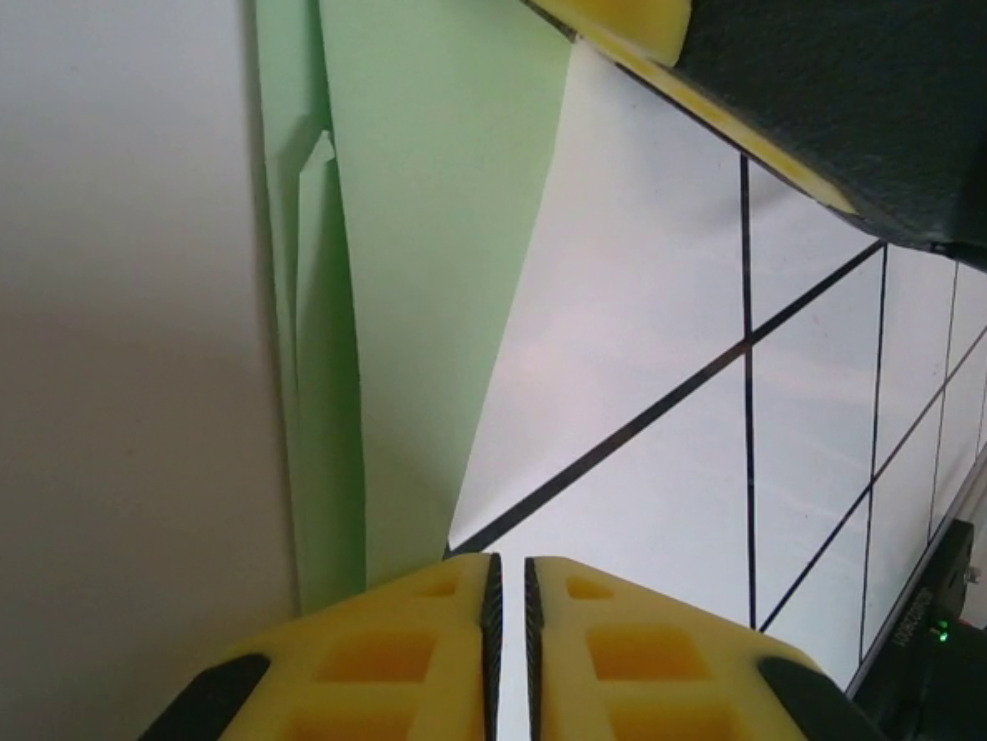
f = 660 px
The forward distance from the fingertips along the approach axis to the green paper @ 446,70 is 2.7 centimetres.
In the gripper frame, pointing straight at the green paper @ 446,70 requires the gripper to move up.
